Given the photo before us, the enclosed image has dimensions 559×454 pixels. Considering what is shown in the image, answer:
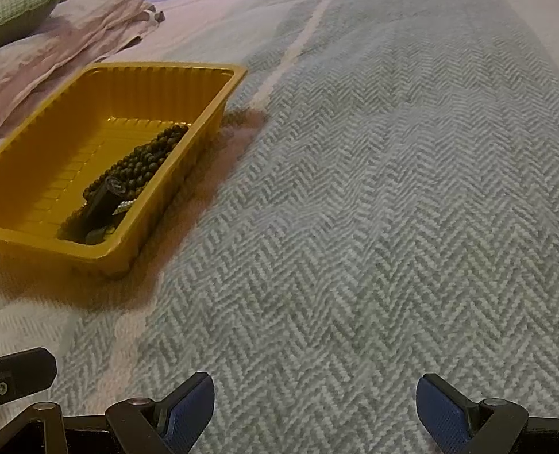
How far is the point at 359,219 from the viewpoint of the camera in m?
0.274

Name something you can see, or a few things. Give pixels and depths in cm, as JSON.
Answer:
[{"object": "yellow ribbed plastic tray", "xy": [0, 237], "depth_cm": 26.4}]

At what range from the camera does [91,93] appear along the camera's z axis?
1.445 feet

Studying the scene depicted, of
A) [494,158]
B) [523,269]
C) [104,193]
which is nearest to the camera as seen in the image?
[523,269]

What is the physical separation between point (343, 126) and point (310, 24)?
35.1 centimetres

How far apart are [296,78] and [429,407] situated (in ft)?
1.426

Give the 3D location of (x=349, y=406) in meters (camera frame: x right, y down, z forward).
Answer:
(0.031, 0.081, 0.182)

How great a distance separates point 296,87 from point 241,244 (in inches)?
9.72

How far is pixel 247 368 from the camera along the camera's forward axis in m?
0.213

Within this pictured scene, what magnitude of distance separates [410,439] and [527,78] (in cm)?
35.5

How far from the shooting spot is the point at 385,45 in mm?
495

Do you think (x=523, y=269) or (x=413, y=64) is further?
(x=413, y=64)

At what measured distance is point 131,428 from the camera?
0.247ft

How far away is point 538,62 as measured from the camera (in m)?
0.368

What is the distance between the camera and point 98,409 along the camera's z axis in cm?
21.8

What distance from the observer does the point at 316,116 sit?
1.325ft

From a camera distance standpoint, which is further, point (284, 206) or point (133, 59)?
point (133, 59)

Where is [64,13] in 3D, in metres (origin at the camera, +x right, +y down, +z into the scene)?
(-0.527, -0.531, 0.866)
